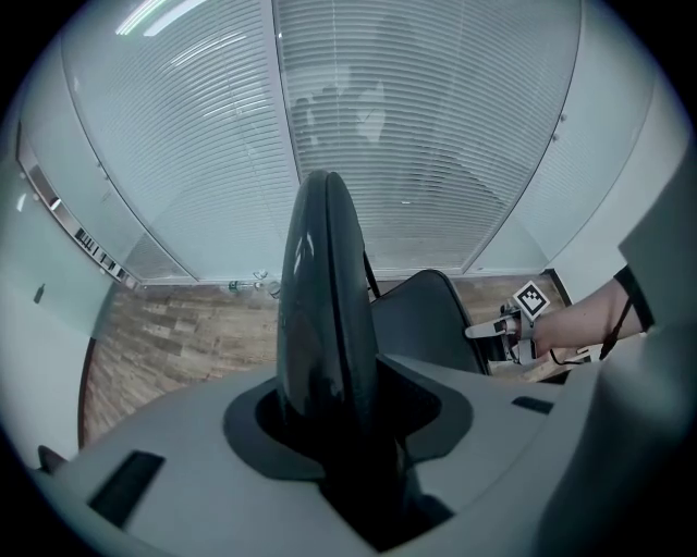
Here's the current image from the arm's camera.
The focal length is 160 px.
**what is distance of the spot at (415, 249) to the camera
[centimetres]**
97.4

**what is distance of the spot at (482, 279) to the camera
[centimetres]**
117.2

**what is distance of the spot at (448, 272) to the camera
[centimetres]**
115.4

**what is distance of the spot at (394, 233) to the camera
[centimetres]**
86.2

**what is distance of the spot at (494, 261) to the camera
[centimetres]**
109.2

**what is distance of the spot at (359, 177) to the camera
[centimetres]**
60.6

